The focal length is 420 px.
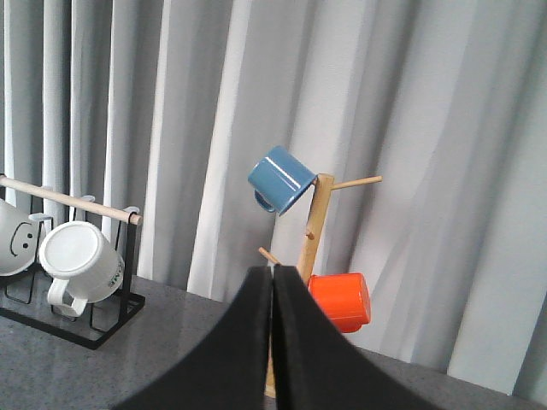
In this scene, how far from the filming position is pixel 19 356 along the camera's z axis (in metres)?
0.536

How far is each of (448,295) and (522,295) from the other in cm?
10.2

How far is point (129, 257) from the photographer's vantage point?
24.00 inches

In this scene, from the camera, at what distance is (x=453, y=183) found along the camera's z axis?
595 mm

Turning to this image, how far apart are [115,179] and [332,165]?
377mm

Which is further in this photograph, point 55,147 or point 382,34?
point 55,147

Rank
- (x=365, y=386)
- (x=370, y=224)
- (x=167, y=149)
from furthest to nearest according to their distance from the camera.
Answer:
(x=167, y=149) > (x=370, y=224) > (x=365, y=386)

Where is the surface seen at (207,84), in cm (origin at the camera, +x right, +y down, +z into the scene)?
(-10.4, -18.1, 69.5)

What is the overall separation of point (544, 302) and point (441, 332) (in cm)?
15.3

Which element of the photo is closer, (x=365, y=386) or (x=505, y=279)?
(x=365, y=386)

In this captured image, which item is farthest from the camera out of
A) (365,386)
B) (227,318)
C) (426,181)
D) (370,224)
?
(370,224)

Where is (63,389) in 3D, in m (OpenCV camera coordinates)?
(-0.245, 0.230, 0.503)

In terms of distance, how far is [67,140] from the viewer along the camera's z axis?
761mm

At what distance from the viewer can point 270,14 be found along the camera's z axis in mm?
620

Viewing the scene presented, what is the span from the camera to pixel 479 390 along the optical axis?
2.106ft

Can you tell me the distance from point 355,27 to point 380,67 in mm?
71

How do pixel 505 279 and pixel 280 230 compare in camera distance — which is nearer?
pixel 505 279

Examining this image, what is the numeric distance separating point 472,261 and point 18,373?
2.067ft

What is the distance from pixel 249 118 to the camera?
2.167 ft

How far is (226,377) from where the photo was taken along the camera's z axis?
6.4 cm

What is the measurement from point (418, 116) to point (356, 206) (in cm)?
16.6

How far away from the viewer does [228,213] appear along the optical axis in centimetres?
70.1

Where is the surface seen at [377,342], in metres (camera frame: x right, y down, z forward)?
(0.171, 0.236, 0.680)
